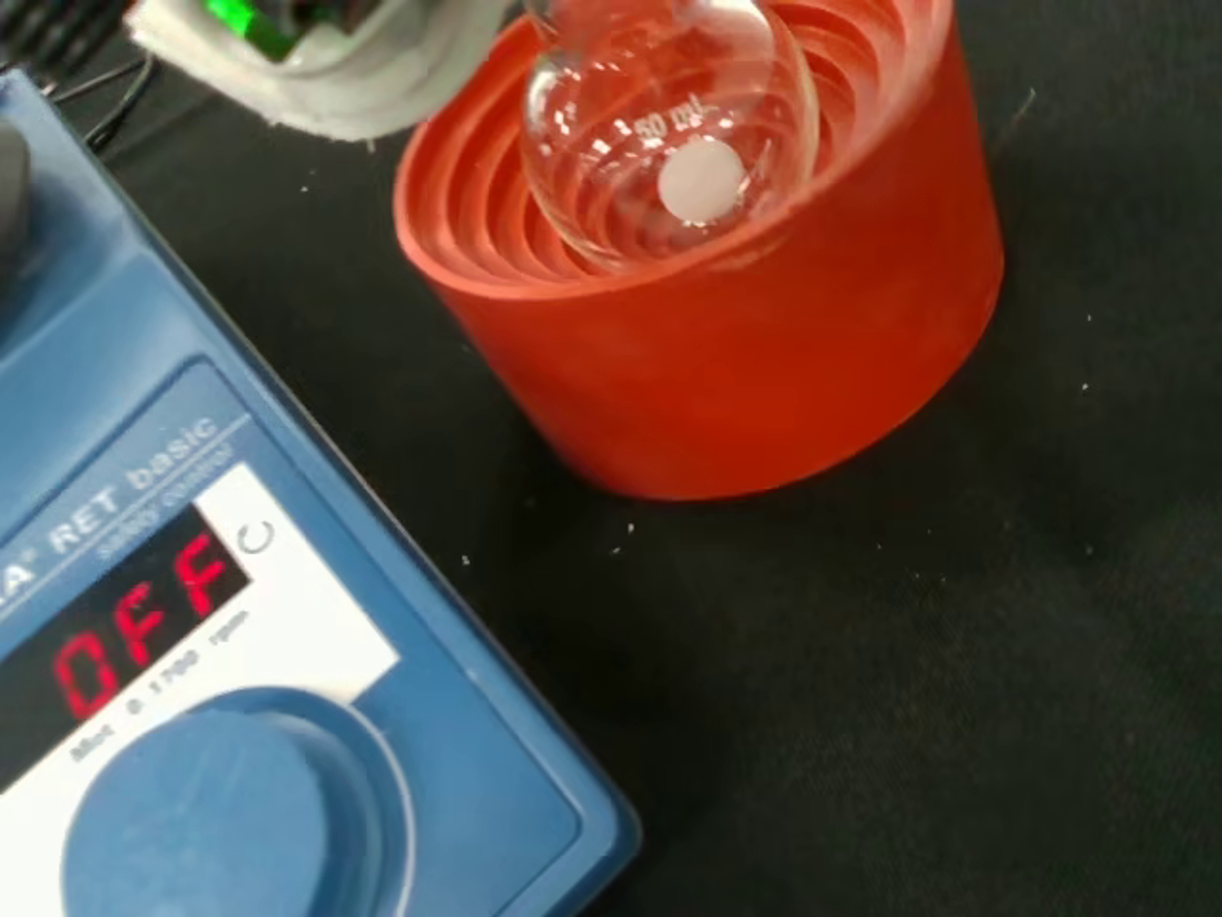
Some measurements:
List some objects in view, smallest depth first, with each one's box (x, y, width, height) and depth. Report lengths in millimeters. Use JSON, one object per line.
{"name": "blue hotplate stirrer", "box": [0, 76, 638, 841], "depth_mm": 148}
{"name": "red rubber flask stand", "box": [393, 0, 609, 501], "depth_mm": 169}
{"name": "clear glass flask", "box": [521, 0, 298, 271], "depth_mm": 177}

